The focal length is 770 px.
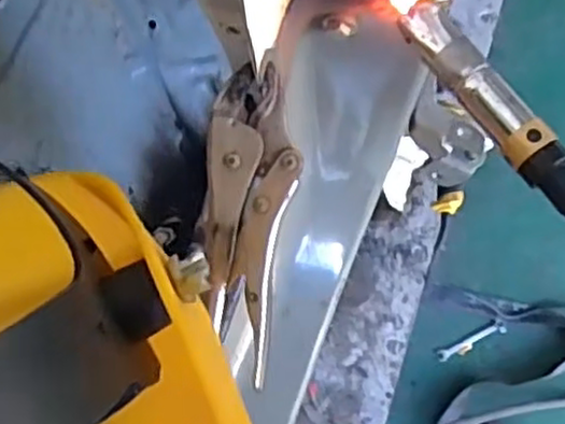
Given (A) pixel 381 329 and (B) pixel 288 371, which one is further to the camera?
(A) pixel 381 329

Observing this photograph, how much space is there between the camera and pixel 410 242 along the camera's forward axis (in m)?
1.168

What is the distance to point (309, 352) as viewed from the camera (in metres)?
0.651

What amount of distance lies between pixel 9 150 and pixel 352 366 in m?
0.563

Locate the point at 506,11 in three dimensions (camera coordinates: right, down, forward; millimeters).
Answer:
(554, -497, 1888)

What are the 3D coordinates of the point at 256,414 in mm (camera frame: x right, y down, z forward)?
(-22, 170, 644)

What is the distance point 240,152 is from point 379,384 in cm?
78.1

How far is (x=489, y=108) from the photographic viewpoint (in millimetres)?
354

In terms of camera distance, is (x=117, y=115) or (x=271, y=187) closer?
(x=271, y=187)

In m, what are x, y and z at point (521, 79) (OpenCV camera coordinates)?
(0.563, -0.314, 1.796)

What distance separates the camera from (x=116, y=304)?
195 mm

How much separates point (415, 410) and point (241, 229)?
130.9 centimetres

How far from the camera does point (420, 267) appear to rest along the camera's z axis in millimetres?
1155

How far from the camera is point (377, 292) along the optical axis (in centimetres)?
114.1

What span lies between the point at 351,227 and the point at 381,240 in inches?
21.96

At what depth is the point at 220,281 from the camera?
1.289ft

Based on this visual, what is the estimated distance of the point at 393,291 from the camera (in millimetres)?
1141

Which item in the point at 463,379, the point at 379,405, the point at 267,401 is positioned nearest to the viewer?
the point at 267,401

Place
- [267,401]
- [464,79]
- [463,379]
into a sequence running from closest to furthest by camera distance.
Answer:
[464,79]
[267,401]
[463,379]

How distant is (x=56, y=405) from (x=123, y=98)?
666 mm

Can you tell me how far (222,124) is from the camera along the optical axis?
0.395 metres

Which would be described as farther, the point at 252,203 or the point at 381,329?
the point at 381,329

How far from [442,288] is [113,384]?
151.0 cm
